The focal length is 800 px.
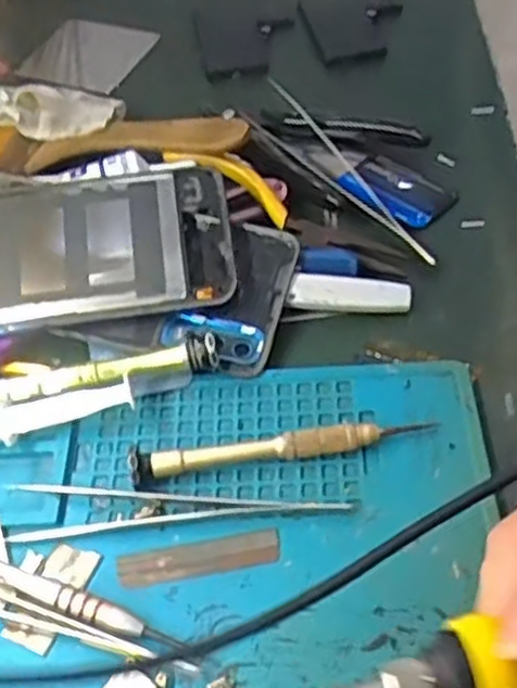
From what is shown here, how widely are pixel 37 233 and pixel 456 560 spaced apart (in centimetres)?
22.4

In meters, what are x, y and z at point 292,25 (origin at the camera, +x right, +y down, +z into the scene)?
(0.021, -0.190, 0.512)

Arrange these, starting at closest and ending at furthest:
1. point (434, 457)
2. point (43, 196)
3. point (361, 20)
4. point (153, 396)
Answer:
point (434, 457) < point (153, 396) < point (43, 196) < point (361, 20)

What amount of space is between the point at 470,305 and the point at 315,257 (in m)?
0.070

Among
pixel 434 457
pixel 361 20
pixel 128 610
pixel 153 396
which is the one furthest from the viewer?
pixel 361 20

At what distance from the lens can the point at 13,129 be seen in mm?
440

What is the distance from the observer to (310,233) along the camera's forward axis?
37.6cm

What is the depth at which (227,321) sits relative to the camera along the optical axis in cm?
33.9

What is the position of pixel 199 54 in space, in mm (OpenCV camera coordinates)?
(-35, -168, 499)

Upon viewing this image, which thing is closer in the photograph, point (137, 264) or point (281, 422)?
point (281, 422)

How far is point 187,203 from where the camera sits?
36.4 centimetres

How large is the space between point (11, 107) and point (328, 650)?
338 millimetres

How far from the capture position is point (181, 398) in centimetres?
32.5

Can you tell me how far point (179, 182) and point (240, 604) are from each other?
193 mm

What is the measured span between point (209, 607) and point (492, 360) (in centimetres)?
15.2

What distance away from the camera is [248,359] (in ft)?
1.086

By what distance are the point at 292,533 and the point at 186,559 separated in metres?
0.039

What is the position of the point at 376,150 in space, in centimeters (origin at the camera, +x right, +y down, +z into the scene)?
(6.1, -9.7, 42.4)

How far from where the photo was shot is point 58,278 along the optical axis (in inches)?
13.52

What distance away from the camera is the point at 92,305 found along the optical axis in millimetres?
338

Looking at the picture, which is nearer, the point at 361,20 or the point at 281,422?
the point at 281,422

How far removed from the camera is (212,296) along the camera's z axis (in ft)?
1.107

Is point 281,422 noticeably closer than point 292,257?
Yes
